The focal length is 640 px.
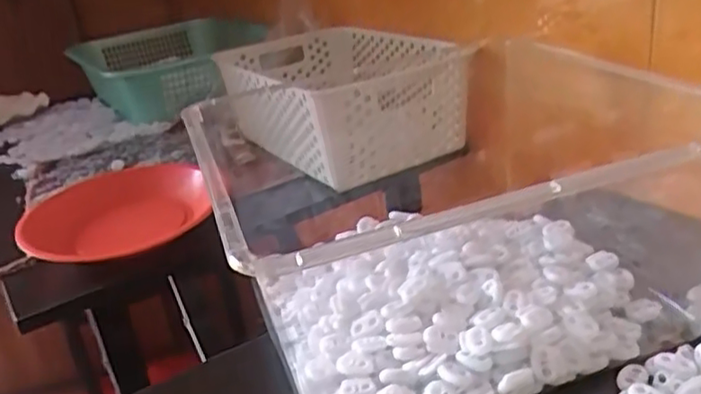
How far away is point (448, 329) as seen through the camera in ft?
1.306

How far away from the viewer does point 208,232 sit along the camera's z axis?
562mm

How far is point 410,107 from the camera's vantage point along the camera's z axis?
682 mm

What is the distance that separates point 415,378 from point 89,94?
2.819 feet

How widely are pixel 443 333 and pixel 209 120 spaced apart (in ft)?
1.827

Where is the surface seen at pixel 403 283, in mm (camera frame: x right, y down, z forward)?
(36, 59, 437)

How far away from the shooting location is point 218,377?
45.5 cm

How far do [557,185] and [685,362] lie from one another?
0.156 m

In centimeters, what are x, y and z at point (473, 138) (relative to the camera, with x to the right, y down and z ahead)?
(13.6, -6.4, 71.5)

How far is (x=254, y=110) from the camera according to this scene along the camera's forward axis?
0.744 meters

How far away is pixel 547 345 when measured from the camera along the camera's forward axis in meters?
0.382

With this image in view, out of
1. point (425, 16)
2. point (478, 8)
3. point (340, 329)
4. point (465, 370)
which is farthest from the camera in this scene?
point (478, 8)

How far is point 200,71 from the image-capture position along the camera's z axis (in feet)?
2.974

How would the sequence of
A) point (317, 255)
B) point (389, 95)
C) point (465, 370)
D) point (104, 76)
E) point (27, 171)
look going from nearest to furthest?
point (317, 255) → point (465, 370) → point (389, 95) → point (27, 171) → point (104, 76)

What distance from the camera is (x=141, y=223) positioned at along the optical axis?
27.39 inches

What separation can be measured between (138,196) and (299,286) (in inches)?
11.42

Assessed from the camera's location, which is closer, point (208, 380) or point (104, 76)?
point (208, 380)

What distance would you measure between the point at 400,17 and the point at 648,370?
0.898 m

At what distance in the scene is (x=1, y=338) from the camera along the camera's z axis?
1.424 meters

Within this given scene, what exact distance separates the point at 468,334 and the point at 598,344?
0.256ft

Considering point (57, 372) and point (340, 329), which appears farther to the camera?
point (57, 372)

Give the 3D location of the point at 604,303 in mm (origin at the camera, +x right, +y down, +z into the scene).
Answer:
(167, 70, 424)

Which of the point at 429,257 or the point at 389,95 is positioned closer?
the point at 429,257
